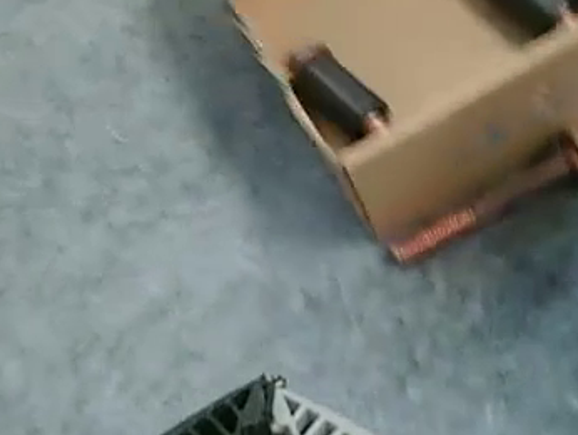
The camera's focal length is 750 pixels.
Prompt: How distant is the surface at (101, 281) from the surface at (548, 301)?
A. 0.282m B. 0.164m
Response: B.

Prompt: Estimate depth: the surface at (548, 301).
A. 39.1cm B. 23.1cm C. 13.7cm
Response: B.

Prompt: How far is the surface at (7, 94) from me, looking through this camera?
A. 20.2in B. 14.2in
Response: B.

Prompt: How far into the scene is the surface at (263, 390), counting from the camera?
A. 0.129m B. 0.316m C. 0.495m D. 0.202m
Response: A.

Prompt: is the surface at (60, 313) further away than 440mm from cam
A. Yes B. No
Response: B.

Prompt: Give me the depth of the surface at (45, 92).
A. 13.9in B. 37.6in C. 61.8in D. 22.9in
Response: A.

